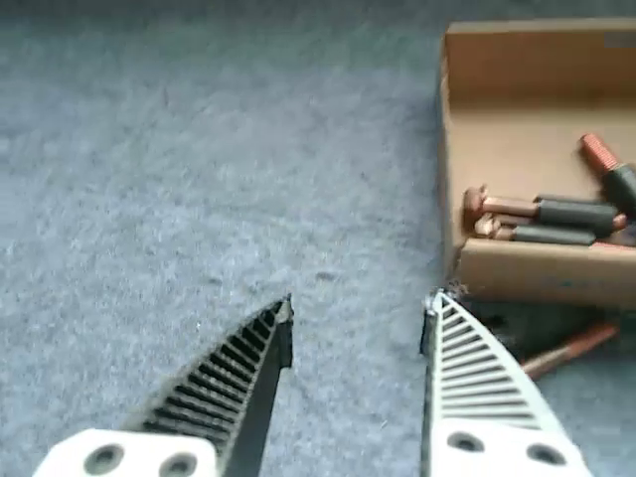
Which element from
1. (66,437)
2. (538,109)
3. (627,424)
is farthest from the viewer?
(538,109)

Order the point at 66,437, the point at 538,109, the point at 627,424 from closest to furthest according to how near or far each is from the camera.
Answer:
the point at 627,424
the point at 66,437
the point at 538,109

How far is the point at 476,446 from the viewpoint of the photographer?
7.6cm

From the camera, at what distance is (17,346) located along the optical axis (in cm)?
23.2

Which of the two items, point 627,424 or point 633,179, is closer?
point 627,424

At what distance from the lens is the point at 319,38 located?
34.0cm

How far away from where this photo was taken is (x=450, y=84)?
0.276 m

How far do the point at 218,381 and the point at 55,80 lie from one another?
350 millimetres

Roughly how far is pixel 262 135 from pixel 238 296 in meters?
0.115

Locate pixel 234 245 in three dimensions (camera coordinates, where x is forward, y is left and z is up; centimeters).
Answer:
(24.8, 4.6, -0.4)

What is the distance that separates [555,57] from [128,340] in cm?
27.8

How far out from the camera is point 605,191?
0.233 m

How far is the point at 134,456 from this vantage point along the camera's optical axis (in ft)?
0.237

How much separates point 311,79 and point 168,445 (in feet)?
0.927

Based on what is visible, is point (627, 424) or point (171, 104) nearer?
point (627, 424)

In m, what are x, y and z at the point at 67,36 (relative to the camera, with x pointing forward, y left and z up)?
(0.385, 0.215, 0.174)

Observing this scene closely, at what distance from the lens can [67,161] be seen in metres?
0.302

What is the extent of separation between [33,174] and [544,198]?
0.311 m

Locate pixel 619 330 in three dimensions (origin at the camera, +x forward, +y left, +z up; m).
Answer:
(0.198, -0.133, -0.040)

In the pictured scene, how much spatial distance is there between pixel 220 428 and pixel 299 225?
6.74 inches

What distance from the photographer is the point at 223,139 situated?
0.294 meters

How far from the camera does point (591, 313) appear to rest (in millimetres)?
204

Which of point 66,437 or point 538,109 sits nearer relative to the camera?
point 66,437
